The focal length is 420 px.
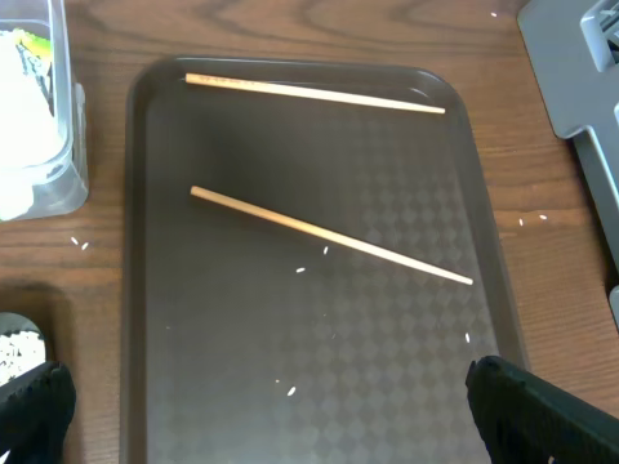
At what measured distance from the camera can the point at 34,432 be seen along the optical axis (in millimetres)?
76

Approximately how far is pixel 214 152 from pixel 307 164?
7.9 cm

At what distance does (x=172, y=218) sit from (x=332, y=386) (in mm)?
173

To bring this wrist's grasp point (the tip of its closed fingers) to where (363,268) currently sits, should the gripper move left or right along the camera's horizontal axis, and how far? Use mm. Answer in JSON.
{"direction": "right", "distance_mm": 51}

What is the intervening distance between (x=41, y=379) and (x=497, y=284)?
0.362 metres

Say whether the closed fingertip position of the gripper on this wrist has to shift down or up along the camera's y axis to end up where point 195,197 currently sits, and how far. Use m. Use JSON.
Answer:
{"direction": "up", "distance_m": 0.061}

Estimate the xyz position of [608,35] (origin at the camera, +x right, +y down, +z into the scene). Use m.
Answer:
(0.265, -0.176, 0.396)

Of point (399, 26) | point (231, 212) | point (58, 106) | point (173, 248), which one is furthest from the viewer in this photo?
point (399, 26)

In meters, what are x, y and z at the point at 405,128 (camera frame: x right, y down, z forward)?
(0.088, -0.096, 0.398)

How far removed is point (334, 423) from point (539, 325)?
19.9 centimetres

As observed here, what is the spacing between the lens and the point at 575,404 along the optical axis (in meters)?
0.074

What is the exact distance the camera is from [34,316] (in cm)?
26.9

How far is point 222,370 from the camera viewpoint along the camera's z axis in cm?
29.0

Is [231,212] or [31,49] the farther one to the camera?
[231,212]

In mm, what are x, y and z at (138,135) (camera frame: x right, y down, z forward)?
(-138, -78, 326)

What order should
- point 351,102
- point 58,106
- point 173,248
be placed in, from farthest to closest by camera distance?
point 351,102, point 173,248, point 58,106

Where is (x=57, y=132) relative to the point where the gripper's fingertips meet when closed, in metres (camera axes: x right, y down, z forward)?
(-0.131, -0.090, 0.126)

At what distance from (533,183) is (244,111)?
0.282 m

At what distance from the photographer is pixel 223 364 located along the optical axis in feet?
0.958

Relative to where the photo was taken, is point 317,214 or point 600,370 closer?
point 317,214

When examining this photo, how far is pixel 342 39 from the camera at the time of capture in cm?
41.4

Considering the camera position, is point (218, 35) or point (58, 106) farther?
point (218, 35)

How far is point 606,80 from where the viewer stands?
0.390 metres

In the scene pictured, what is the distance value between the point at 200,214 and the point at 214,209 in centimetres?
1.2

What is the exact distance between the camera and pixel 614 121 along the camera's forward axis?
385 millimetres

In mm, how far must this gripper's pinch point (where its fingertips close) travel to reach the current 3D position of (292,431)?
222

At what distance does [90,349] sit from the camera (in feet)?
0.895
